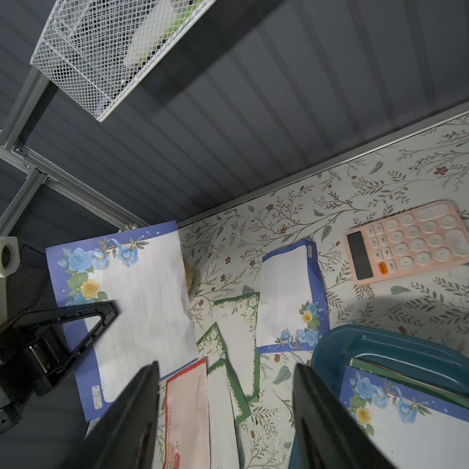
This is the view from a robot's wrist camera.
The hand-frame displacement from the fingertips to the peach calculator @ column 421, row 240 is 10 inches right, 3 inches down and 10 inches forward.
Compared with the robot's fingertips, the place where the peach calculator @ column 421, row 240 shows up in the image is higher.
